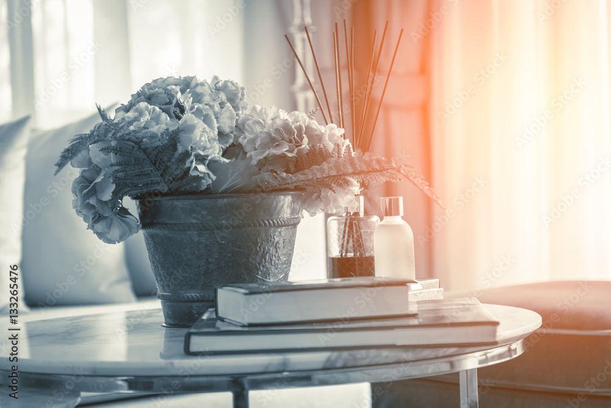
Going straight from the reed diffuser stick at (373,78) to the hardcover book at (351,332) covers 41.5 centimetres.
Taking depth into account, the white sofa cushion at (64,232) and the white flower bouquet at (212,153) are 82.8 centimetres apart.
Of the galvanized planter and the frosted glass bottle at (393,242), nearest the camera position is the galvanized planter.
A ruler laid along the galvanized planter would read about 16.1 centimetres.
